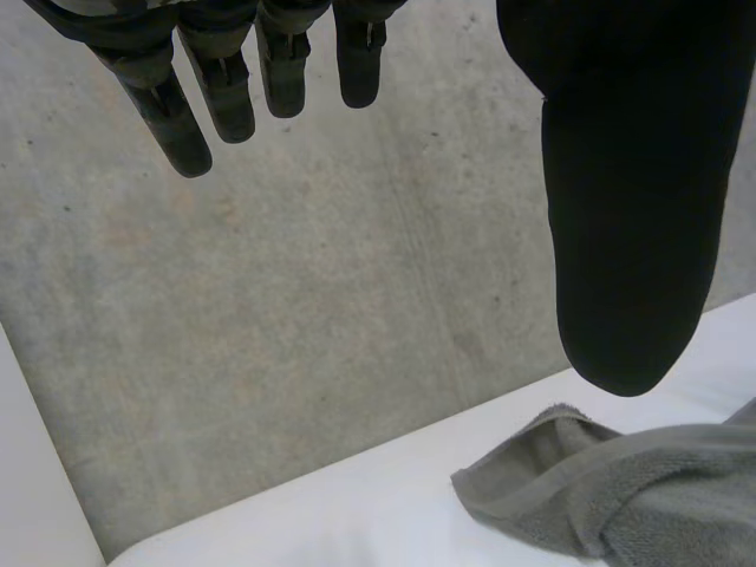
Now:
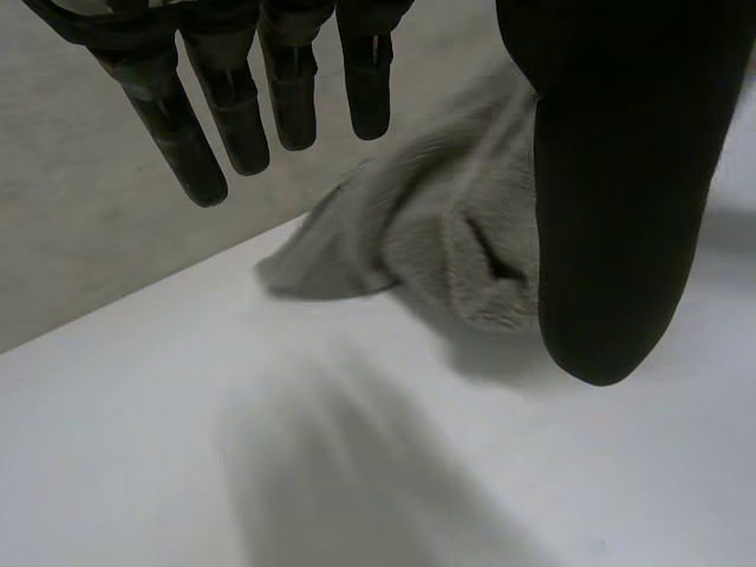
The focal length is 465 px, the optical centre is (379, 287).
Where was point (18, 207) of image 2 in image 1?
[258, 386]
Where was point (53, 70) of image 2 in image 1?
[303, 283]
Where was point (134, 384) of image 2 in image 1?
out of view
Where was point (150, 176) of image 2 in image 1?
[358, 364]
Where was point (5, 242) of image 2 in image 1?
[243, 414]
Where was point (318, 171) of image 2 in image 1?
[499, 363]
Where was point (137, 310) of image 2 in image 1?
[338, 489]
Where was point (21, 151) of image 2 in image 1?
[269, 343]
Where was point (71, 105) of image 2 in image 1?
[310, 309]
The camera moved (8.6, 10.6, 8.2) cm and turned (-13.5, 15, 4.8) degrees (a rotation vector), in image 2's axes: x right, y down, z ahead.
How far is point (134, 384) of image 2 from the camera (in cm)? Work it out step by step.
In image 1: out of view, so can't triangulate
Estimated depth: about 38.6 cm
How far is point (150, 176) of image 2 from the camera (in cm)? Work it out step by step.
In image 1: (358, 364)
Lens distortion: small
Without the rotation = (358, 364) rotated by (13.5, -15, -4.8) degrees = (234, 261)
Parallax in y = 261 - 176 = 85 px
Pixels from centre = 261 - 287 = -26 px
Depth = (focal length * move down - pixels from centre * move ahead) / parallax = (465 * 10.6 - (-26) * 8.2) / 85 = (4929 - (-213.2)) / 85 = 5142.2 / 85 = 60.5 cm
